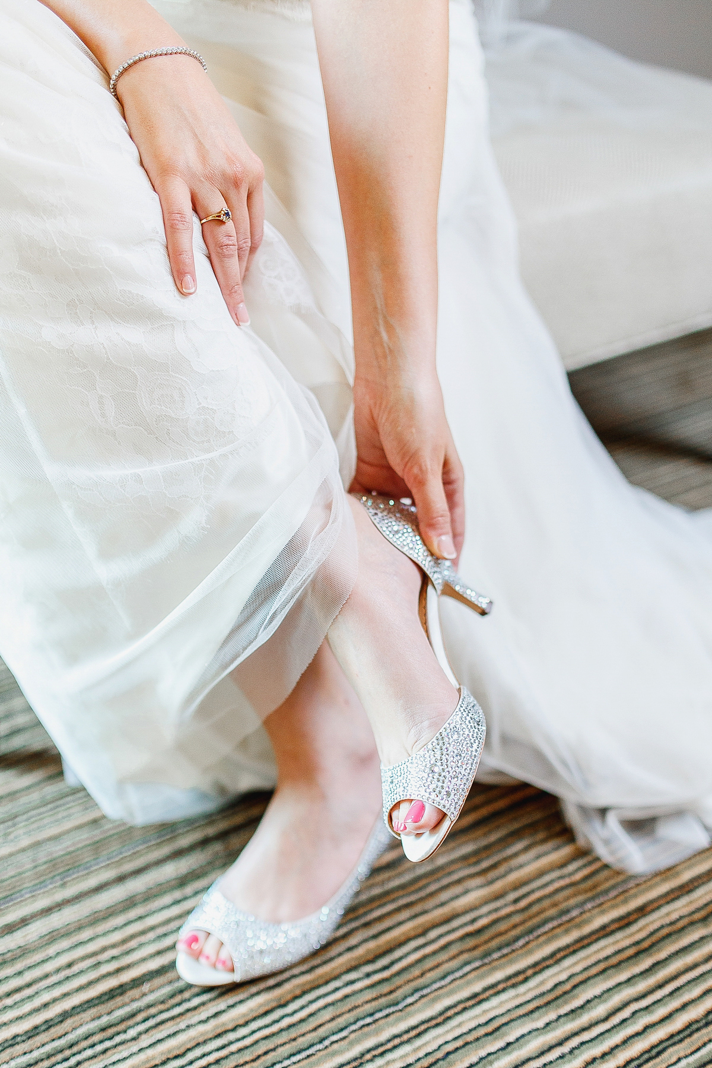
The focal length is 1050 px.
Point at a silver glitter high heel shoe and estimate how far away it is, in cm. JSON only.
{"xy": [466, 721], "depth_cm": 65.3}
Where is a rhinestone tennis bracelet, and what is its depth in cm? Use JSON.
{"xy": [151, 57], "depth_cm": 67.9}
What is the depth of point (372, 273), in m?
0.749
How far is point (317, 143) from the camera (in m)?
0.826
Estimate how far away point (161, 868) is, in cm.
85.7
